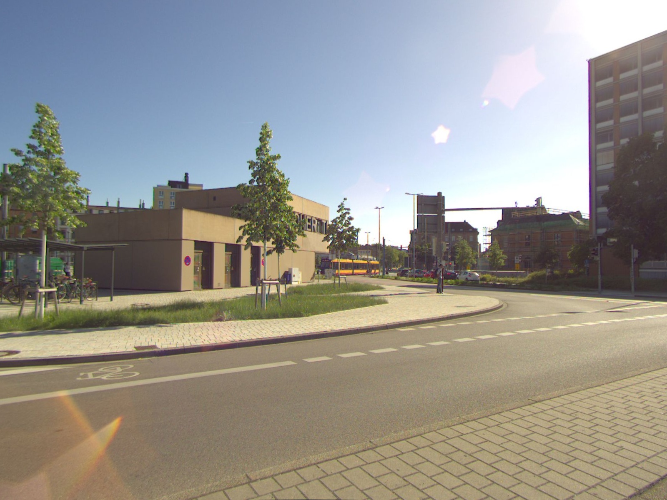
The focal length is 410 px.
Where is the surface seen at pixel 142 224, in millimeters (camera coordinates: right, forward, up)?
(-11305, 23736, 1443)

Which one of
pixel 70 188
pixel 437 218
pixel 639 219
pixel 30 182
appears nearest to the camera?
pixel 30 182

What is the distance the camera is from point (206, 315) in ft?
37.4

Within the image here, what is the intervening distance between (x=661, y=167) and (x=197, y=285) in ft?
156

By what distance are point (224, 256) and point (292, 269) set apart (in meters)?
8.43

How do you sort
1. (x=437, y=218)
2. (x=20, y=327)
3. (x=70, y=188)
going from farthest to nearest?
(x=437, y=218) → (x=70, y=188) → (x=20, y=327)

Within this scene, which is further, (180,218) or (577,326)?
(180,218)

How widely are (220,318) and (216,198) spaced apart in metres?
23.4

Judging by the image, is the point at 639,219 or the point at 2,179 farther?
the point at 639,219

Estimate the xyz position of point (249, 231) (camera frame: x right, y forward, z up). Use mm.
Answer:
(-2748, 13320, 590)

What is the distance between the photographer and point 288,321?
10.4m

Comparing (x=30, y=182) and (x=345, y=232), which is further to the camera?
(x=345, y=232)

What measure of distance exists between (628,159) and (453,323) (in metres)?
47.4

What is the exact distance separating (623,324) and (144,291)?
19757 mm

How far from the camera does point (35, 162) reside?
34.5 ft

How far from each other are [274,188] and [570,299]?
14.0 m

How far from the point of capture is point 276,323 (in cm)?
993

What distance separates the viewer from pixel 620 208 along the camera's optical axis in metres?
46.9

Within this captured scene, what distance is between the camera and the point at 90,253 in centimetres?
2534

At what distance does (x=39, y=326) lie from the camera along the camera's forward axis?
9867mm

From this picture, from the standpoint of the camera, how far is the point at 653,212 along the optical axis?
43383mm

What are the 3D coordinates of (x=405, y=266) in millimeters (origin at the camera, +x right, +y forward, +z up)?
(10789, 62733, -2468)

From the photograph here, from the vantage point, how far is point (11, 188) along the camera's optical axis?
982 cm
